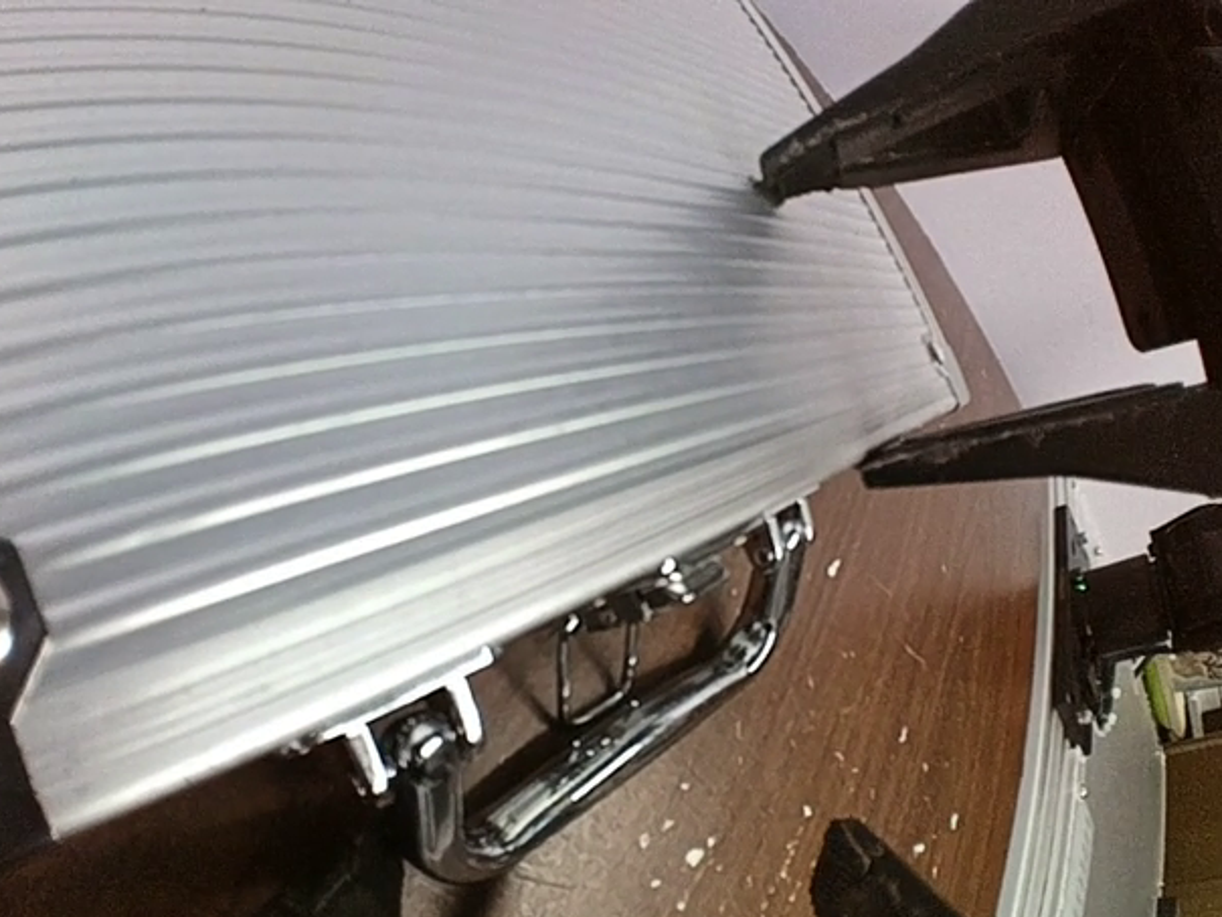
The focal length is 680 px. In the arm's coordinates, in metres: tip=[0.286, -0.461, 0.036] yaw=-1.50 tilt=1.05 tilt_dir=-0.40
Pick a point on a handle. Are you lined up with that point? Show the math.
Handle: at (628, 711)
Going straight down, the gripper lands at: (541, 852)
Gap right in the picture ≈ 0.021 m
Gap up in the picture ≈ 0.028 m
Picture right, in the arm's axes = (cos(yaw), sin(yaw)) = (cos(-1.50), sin(-1.50)) = (0.071, -0.997)
Picture up, in the arm's axes = (-sin(yaw), cos(yaw)) = (0.997, 0.071)
Move = gap right · picture right + gap up · picture up = 0.021 · (0.071, -0.997) + 0.028 · (0.997, 0.071) = (0.029, -0.019) m
Goal = tip + move = (0.286, -0.461) + (0.029, -0.019) = (0.315, -0.480) m
Distance to move = √(0.029² + (-0.019)²) = 0.035 m
Lined up (within 0.02 m)? 0.035 ≥ 0.02, so no
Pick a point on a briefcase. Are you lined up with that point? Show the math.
Briefcase: at (403, 304)
Going straight down, the gripper lands at: (541, 852)
Gap right in the picture ≈ -0.054 m
Gap up in the picture ≈ 0.047 m
Picture right, in the arm's axes = (cos(yaw), sin(yaw)) = (cos(-1.50), sin(-1.50)) = (0.071, -0.997)
Picture up, in the arm's axes = (-sin(yaw), cos(yaw)) = (0.997, 0.071)
Move = gap right · picture right + gap up · picture up = -0.054 · (0.071, -0.997) + 0.047 · (0.997, 0.071) = (0.043, 0.057) m
Goal = tip + move = (0.286, -0.461) + (0.043, 0.057) = (0.329, -0.404) m
Distance to move = √(0.043² + 0.057²) = 0.071 m
Lined up (within 0.02 m)? 0.071 ≥ 0.02, so no
